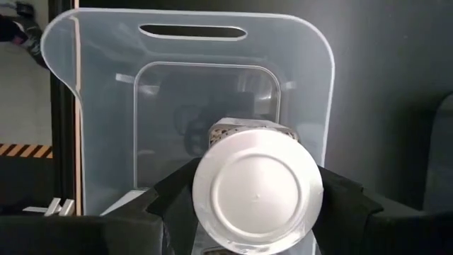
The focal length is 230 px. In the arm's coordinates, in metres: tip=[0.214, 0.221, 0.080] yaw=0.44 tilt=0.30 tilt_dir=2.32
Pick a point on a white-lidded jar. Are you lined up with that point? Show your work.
White-lidded jar: at (258, 188)
Going straight down, the gripper lands at: (248, 168)
Gap right in the image ≈ 0.004 m
Gap up in the image ≈ -0.002 m
Image right, in the arm's axes = (cos(yaw), sin(yaw)) = (cos(0.44), sin(0.44)) = (0.905, 0.426)
Image up, in the arm's axes = (-sin(yaw), cos(yaw)) = (-0.426, 0.905)
Move = gap right × image right + gap up × image up = 0.004 × (0.905, 0.426) + (-0.002) × (-0.426, 0.905) = (0.004, 0.000) m
New position = tip + move = (0.214, 0.221) + (0.004, 0.000) = (0.218, 0.221) m
Distance to move = √(0.004² + 0.000²) = 0.004 m
Lined up (within 0.02 m)? 0.004 < 0.02, so yes
